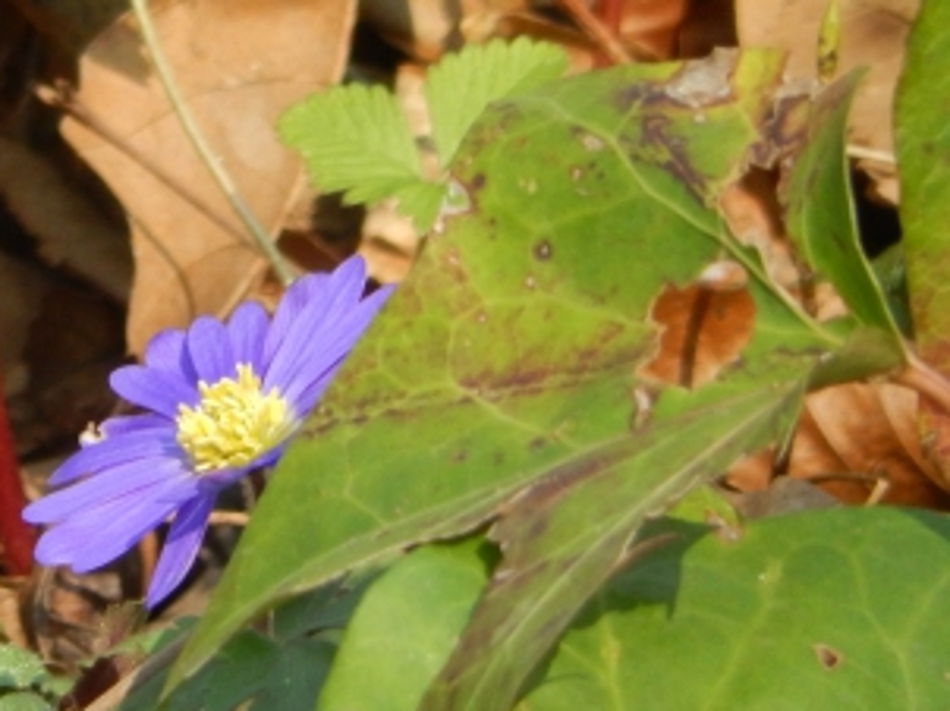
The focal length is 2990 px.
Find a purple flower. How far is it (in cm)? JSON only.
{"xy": [199, 423], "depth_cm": 27.4}
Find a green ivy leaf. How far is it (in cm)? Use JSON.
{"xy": [536, 369], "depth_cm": 22.8}
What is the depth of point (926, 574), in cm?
22.5
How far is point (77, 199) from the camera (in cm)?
40.2
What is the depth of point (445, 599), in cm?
21.6
